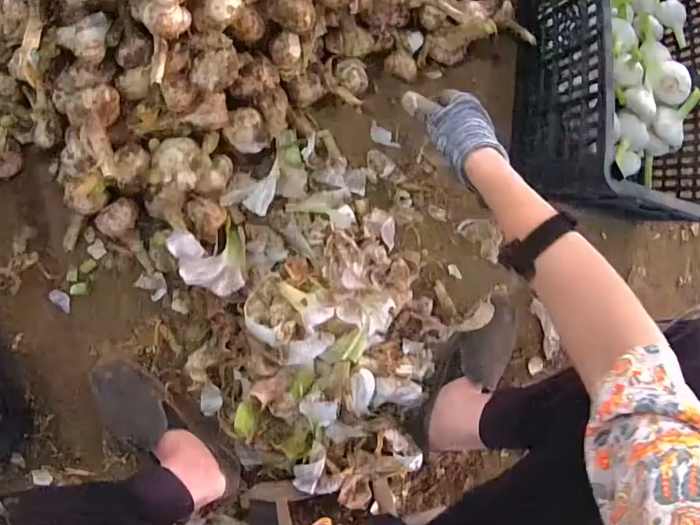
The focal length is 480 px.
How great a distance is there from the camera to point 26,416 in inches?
21.65

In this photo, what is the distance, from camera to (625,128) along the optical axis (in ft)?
1.974

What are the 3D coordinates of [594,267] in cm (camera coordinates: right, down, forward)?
(18.8, 0.5, 33.2)

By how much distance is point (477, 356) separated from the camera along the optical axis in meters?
0.639

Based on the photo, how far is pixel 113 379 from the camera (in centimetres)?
54.5

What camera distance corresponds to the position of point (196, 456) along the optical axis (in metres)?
0.533

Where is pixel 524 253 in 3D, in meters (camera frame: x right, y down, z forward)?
(0.148, -0.007, 0.386)

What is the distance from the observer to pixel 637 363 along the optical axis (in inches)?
11.08

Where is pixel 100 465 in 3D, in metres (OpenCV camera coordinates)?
(-0.351, 0.297, 0.574)

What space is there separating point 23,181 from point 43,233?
3.04 inches

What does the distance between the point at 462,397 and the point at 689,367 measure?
1.061 ft

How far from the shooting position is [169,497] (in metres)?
0.584

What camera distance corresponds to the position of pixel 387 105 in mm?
617

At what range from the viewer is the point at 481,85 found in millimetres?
633
